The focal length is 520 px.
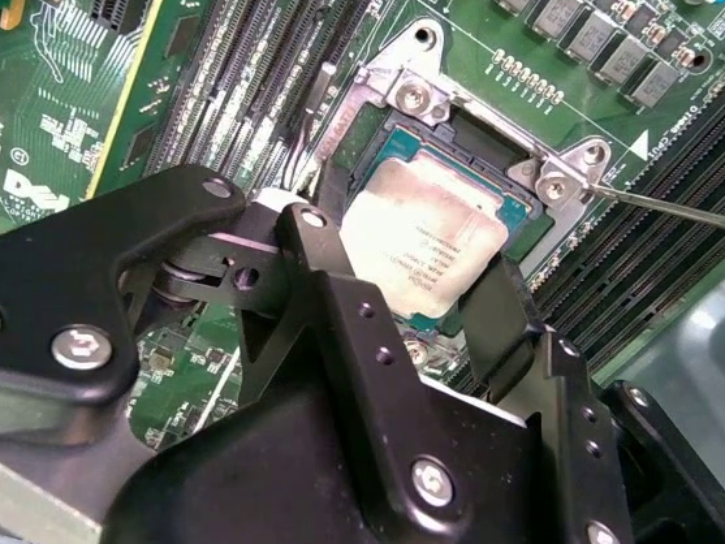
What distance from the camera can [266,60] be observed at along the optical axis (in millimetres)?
132

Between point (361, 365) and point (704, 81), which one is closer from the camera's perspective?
point (361, 365)

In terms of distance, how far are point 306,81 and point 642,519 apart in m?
0.126

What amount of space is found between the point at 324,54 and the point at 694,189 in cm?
10.8

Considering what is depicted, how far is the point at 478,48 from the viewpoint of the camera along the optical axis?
0.423 ft

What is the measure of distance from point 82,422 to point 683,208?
118mm

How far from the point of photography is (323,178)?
13.6 centimetres

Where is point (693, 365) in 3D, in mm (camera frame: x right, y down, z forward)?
(103, 29, 157)

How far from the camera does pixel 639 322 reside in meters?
0.167

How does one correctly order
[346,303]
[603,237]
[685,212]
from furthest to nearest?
[603,237], [685,212], [346,303]

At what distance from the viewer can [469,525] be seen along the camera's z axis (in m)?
0.069

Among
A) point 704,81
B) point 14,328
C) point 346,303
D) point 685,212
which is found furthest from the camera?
point 704,81

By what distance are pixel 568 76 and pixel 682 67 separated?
29mm

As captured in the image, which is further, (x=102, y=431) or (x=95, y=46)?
(x=95, y=46)

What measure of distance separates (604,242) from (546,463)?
90 millimetres

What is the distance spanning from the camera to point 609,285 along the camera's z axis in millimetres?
160

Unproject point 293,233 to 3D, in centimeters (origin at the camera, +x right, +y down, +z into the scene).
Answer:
(-1.4, -0.8, 10.8)

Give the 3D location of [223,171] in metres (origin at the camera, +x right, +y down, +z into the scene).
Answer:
(-0.040, -0.029, 0.147)

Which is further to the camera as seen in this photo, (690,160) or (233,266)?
(690,160)

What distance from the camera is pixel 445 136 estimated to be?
0.139m

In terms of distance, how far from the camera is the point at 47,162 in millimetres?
152

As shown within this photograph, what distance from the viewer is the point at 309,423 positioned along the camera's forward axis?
7.2cm

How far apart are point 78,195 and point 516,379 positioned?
0.136 m
